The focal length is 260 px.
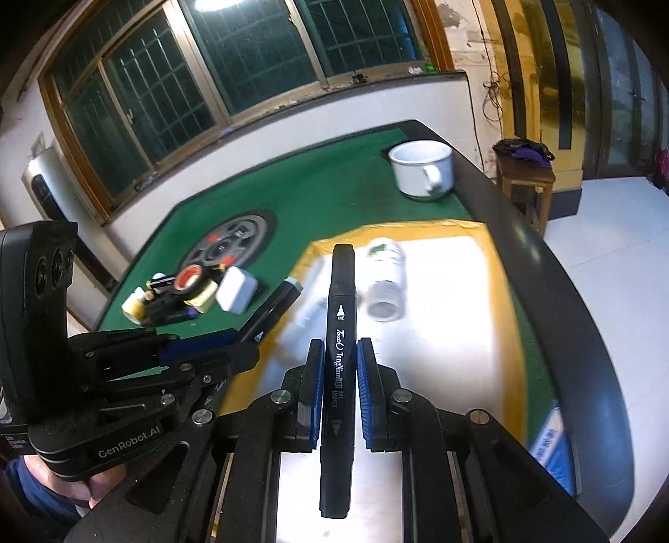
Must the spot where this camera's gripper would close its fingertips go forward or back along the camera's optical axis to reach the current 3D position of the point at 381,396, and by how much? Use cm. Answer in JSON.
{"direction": "back", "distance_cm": 5.0}

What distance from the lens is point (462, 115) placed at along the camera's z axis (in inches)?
43.55

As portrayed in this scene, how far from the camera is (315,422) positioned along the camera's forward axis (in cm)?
7.3

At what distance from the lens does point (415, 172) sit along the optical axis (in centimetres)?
29.4

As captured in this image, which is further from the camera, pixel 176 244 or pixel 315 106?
pixel 315 106

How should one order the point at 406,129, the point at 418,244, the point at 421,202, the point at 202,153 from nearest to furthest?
the point at 418,244 < the point at 421,202 < the point at 406,129 < the point at 202,153

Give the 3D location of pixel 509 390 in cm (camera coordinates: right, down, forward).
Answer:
(11.7, 7.3, 13.3)

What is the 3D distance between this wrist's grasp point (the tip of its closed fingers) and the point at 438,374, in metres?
0.091

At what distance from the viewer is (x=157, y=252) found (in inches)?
22.18

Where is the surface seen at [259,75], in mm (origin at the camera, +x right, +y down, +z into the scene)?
(-438, -1196, 1080)

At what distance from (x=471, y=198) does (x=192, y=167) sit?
154.6 cm

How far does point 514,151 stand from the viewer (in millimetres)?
848

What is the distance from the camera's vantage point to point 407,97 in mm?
1063

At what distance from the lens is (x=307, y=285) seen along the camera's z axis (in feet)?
0.884

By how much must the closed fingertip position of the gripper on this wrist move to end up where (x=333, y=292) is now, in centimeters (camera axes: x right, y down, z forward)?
(-0.2, -3.2, 0.4)

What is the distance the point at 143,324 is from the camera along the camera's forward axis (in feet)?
1.157

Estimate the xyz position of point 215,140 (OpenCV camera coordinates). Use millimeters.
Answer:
(-683, -812, 1196)

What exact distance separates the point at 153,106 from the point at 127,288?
5.001 feet

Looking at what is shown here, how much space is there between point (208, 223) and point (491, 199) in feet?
1.876

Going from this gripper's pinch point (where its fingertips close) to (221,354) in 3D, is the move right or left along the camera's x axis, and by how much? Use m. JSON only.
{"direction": "left", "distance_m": 0.065}

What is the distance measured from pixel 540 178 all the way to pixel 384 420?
1.170 meters

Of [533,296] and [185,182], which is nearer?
[533,296]

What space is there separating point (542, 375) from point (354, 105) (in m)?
1.386

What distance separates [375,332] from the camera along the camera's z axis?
0.215m

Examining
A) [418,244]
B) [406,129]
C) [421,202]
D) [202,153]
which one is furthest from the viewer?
[202,153]

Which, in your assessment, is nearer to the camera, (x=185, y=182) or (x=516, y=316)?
(x=516, y=316)

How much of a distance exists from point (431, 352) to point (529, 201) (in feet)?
4.915
